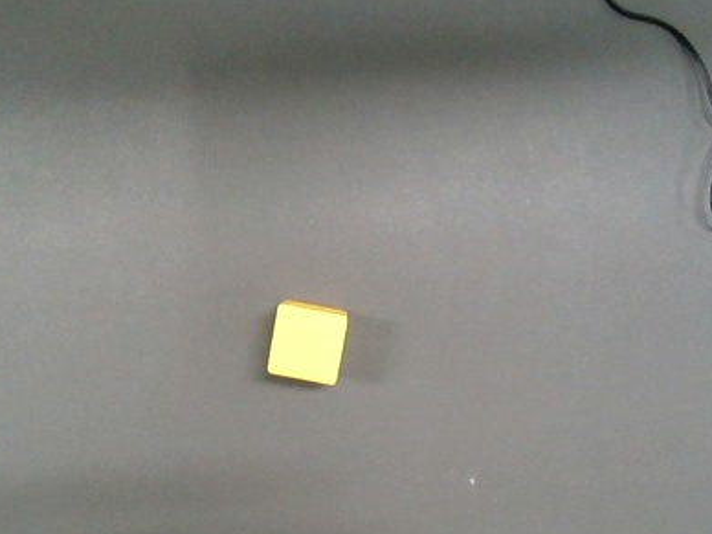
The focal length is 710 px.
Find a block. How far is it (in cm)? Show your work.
Pixel: (309, 331)
Endpoints: (301, 381), (314, 305)
Size in pixels = √((314 − 301)² + (381 − 305)²) = 77 px
Real size ≈ 5.5 cm
Depth = focal length × real size / size in pixels = 710 × 5.5 / 77 = 50.7 cm
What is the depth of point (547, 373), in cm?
55.6
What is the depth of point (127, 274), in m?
0.54
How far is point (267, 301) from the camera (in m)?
0.55
